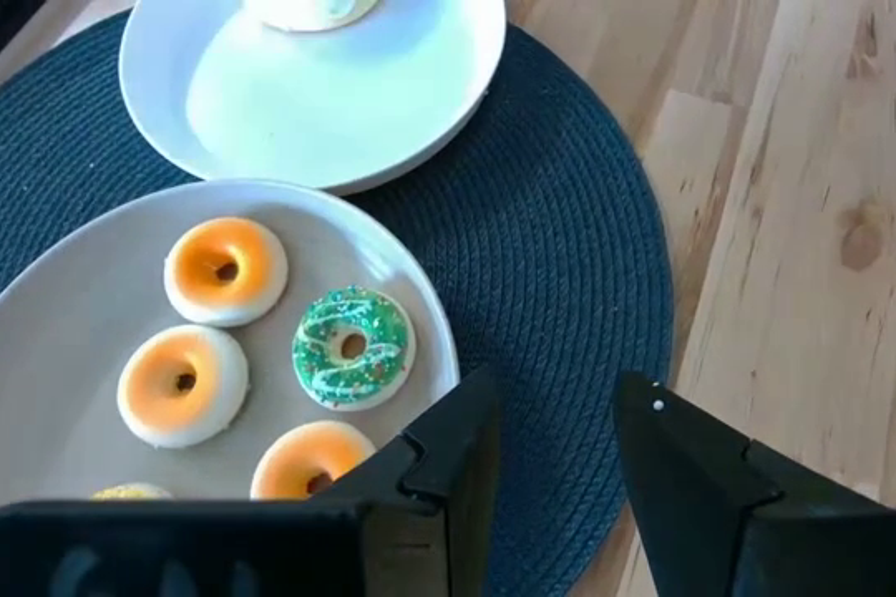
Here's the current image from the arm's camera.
As far as I can tell, the grey plate @ (50, 330) is 224 millimetres from the camera.
Aligning the TCP with the grey plate @ (50, 330) requires a shift to the left.
